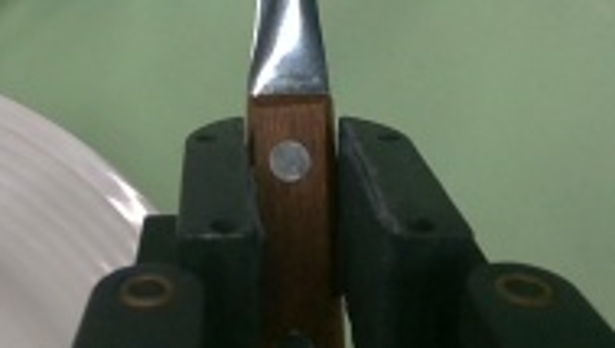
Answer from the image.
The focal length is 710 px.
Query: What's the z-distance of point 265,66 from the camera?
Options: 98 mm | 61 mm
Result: 98 mm
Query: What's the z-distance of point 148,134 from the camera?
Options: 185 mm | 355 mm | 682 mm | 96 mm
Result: 185 mm
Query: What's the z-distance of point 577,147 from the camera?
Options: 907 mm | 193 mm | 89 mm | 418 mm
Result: 193 mm
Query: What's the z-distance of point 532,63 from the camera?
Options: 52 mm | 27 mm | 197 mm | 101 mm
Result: 197 mm
